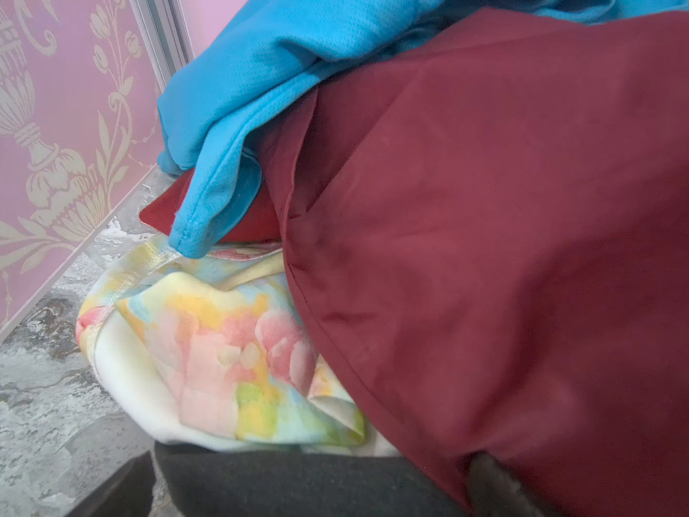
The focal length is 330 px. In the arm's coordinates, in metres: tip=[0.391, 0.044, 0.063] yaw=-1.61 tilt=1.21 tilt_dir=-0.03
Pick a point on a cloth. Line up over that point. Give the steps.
Cloth: at (532, 257)
Going straight down, the gripper lands at: (313, 511)
Error right in the picture ~ 0.065 m
Error up in the picture ~ 0.039 m
Picture right, in the arm's axes = (cos(yaw), sin(yaw)) = (cos(-1.61), sin(-1.61)) = (-0.039, -0.999)
Picture up, in the arm's axes = (-sin(yaw), cos(yaw)) = (0.999, -0.039)
Move = error right * picture right + error up * picture up = 0.065 * (-0.039, -0.999) + 0.039 * (0.999, -0.039) = (0.036, -0.066) m
Goal = tip + move = (0.391, 0.044) + (0.036, -0.066) = (0.427, -0.022) m
Distance to move = sqrt(0.036**2 + (-0.066)**2) = 0.075 m
Lined up already (within 0.02 m)? 0.075 >= 0.02, so no
